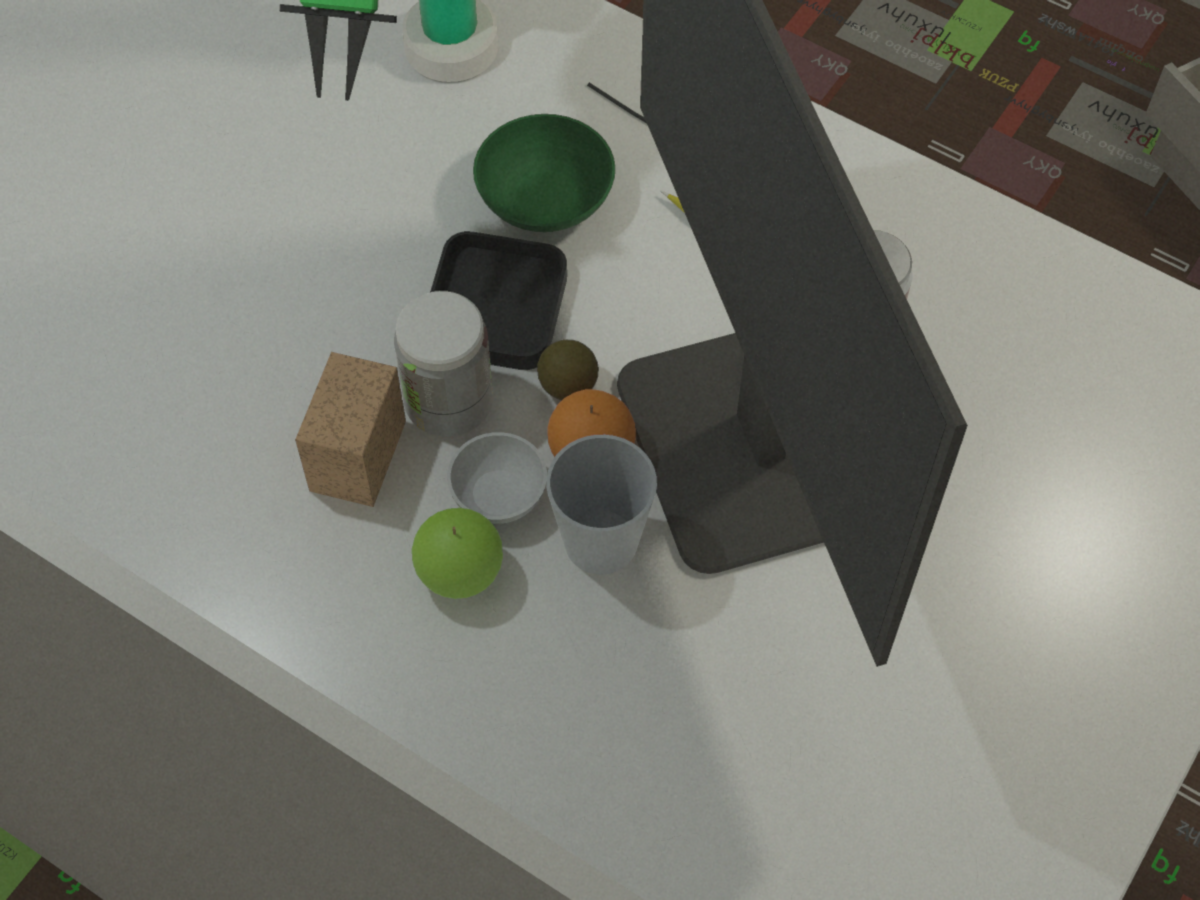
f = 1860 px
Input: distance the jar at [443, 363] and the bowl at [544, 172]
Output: 1.1 feet
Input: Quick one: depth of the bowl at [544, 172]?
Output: 5.8 feet
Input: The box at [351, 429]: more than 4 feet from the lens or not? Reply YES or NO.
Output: YES
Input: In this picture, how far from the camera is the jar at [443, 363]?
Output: 5.0 feet
